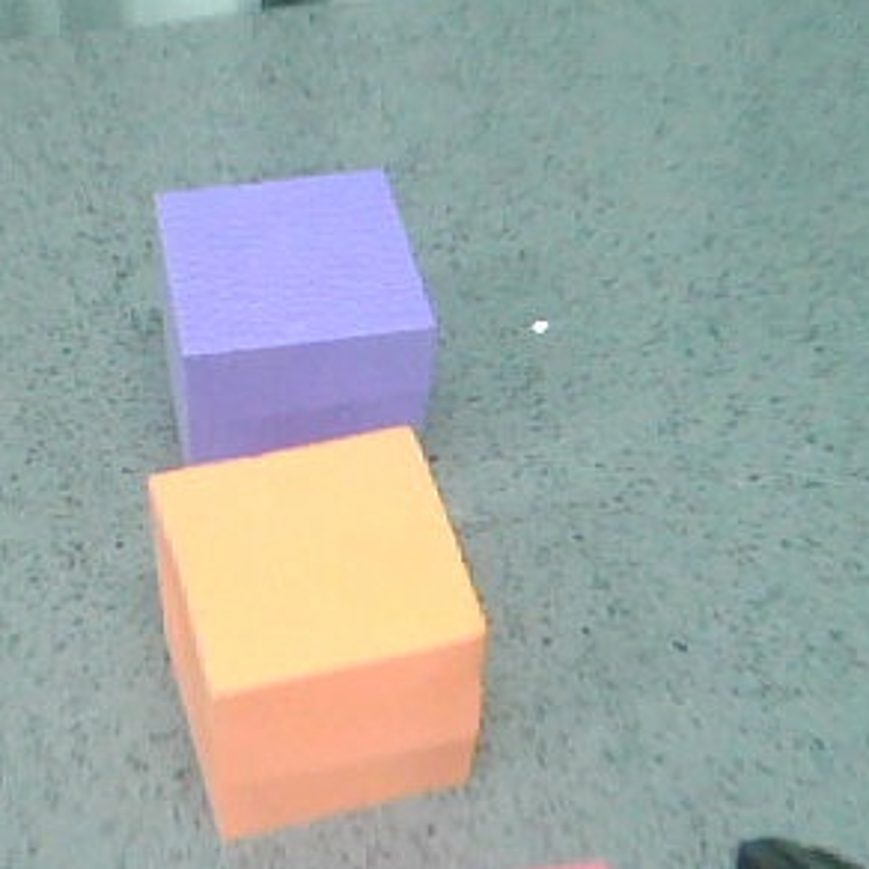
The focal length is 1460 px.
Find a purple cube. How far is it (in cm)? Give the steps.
Location: (305, 331)
Edge pixels: (168, 329), (425, 300)
Span in pixels = sqrt((425 - 168)^2 + (329 - 300)^2) = 259 px
Actual span: about 6.1 cm
Depth = focal length * actual span / span in pixels = 1460 * 6.1 / 259 = 34.4 cm
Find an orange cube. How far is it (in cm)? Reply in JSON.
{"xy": [325, 629], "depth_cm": 28.6}
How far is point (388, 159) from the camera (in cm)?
47.4
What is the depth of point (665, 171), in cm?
46.9
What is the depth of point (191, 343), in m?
0.34
